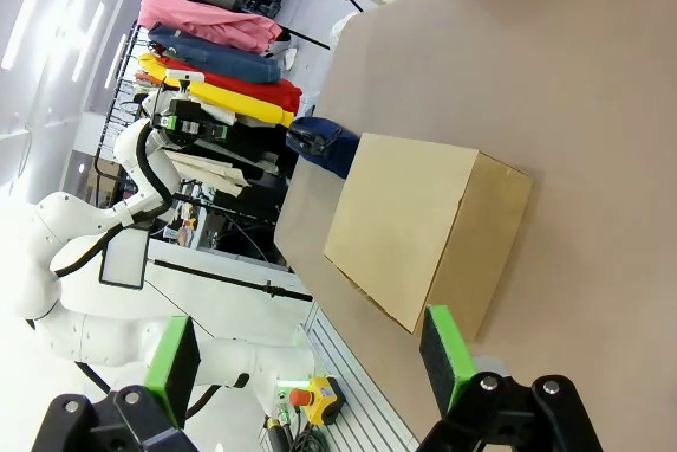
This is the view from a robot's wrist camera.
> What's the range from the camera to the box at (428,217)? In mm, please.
408 mm
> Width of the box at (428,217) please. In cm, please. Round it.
18 cm
